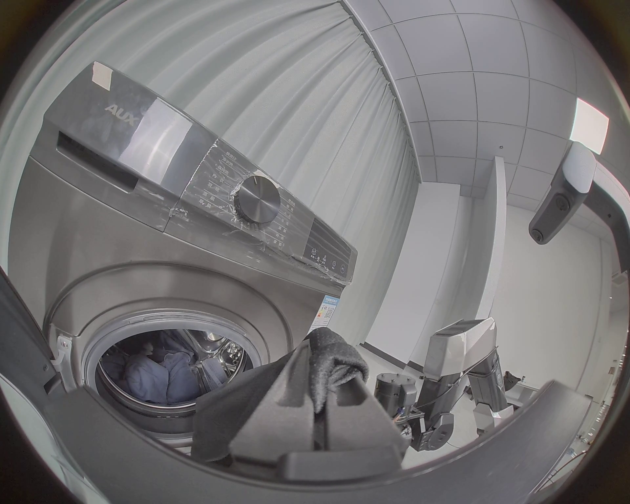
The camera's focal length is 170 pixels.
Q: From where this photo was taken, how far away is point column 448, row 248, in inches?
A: 82.8 inches
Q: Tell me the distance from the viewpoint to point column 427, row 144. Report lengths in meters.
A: 1.915 meters
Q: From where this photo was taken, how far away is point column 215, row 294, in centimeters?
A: 20.6 centimeters
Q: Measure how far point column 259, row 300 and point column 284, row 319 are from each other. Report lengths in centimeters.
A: 7.2 centimeters
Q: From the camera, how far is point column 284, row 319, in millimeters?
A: 296 millimeters
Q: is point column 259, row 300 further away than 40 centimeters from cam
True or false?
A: false
